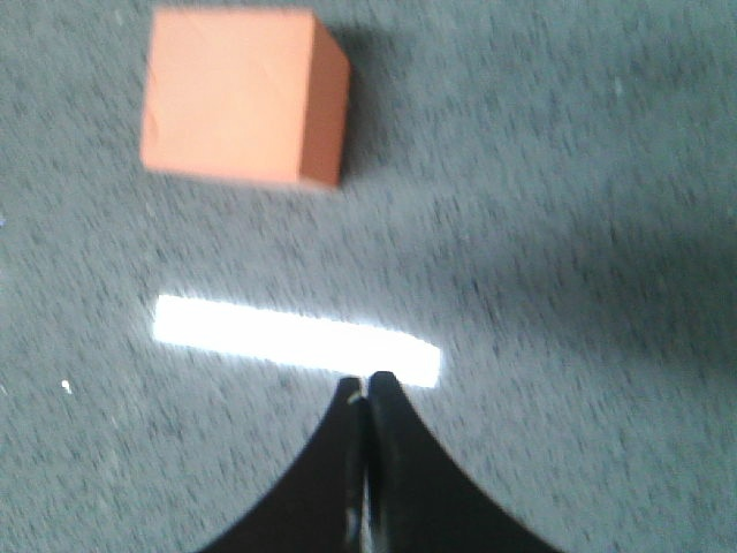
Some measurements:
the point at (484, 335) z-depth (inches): 10
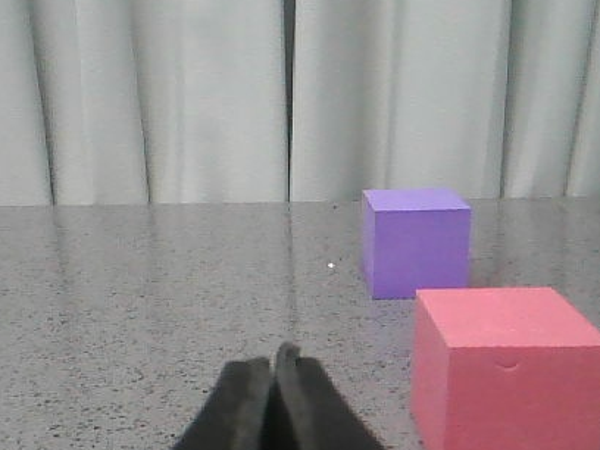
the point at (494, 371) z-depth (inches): 10
